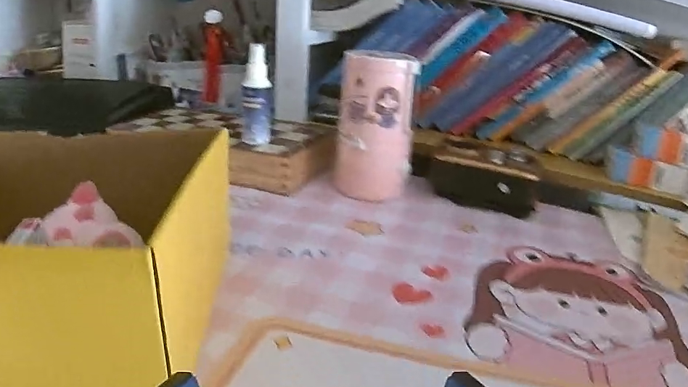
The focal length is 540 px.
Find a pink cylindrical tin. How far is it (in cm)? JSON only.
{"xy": [379, 126], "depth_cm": 56.7}
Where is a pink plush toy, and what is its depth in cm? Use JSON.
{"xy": [76, 224], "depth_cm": 37.4}
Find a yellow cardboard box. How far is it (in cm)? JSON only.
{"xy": [25, 308], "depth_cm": 25.2}
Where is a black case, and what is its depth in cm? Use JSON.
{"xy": [484, 184], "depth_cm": 59.3}
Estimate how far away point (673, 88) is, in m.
0.592
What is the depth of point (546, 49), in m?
0.642
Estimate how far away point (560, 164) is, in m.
0.667
